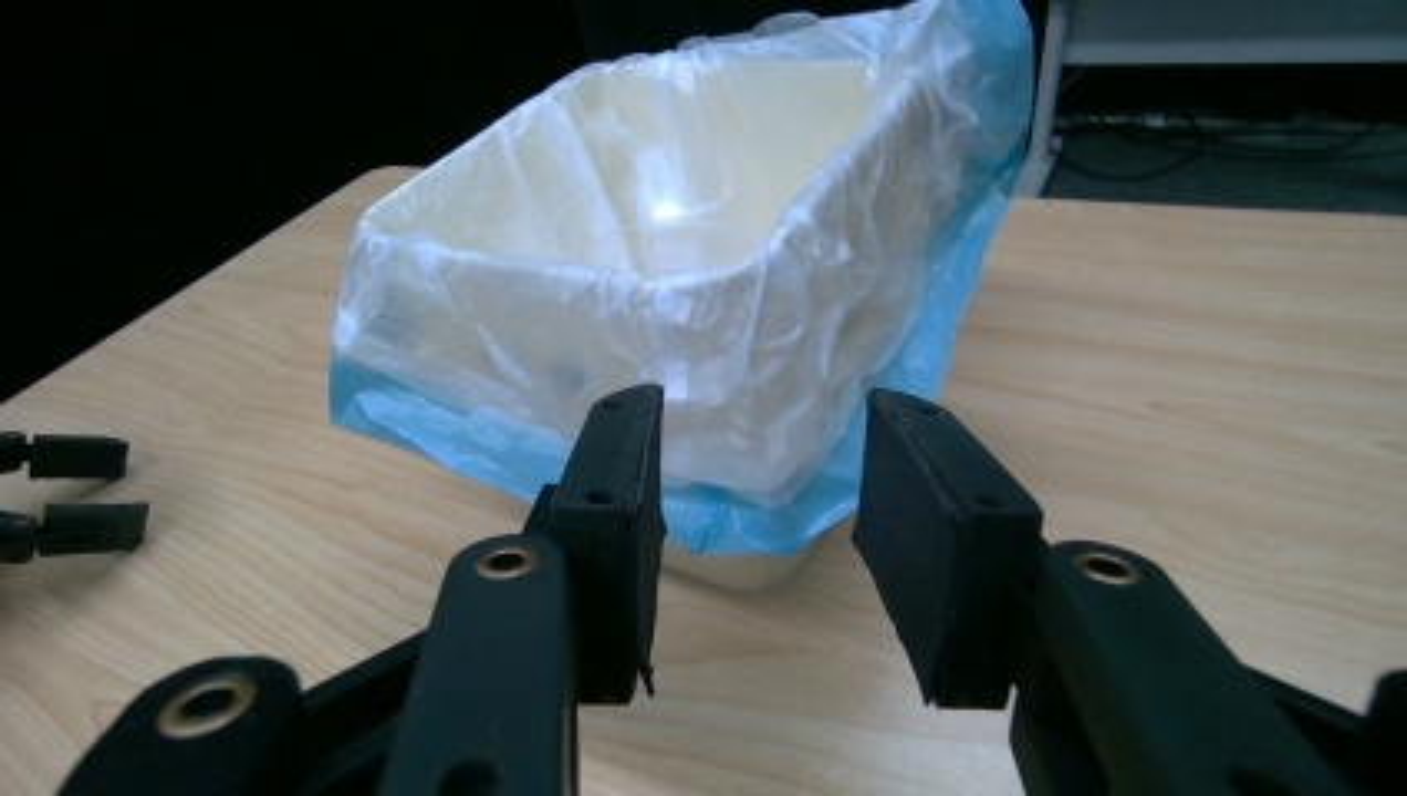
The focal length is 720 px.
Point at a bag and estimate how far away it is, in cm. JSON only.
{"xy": [705, 230], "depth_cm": 32.2}
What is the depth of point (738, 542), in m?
0.198
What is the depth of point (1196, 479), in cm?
27.3
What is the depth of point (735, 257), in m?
0.324
